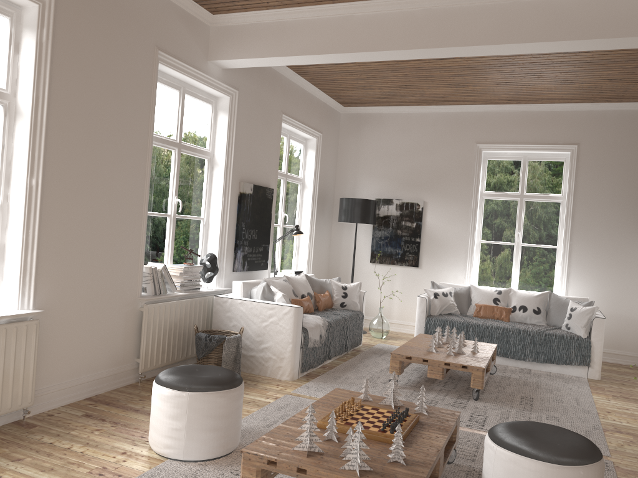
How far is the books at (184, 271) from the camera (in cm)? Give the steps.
Edges: (168, 270), (200, 271)
Actual size ≈ 28.8 cm
Size in pixels = √((200 - 168)² + (271 - 270)²) = 32 px
Focal length ≈ 550 px
Distance from the camera = focal length × actual size / size in pixels = 550 × 28.8 / 32 = 495.0 cm
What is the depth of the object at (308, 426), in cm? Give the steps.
Edges: (311, 404), (307, 451)
Actual size ≈ 21.2 cm
Size in pixels = √((311 - 307)² + (451 - 404)²) = 47 px
Distance from the camera = focal length × actual size / size in pixels = 550 × 21.2 / 47 = 248.1 cm
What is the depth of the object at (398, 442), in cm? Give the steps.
Edges: (399, 424), (397, 462)
Actual size ≈ 16.9 cm
Size in pixels = √((399 - 397)² + (462 - 424)²) = 38 px
Distance from the camera = focal length × actual size / size in pixels = 550 × 16.9 / 38 = 244.6 cm
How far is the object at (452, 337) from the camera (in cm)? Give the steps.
Edges: (454, 327), (454, 347)
Actual size ≈ 19.3 cm
Size in pixels = 347 - 327 = 20 px
Distance from the camera = focal length × actual size / size in pixels = 550 × 19.3 / 20 = 530.8 cm
